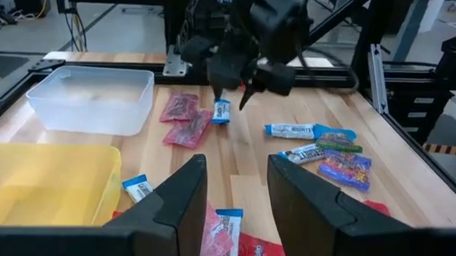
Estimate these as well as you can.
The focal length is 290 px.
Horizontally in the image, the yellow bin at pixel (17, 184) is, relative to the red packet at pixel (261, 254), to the left.
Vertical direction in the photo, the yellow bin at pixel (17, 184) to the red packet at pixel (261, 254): down.
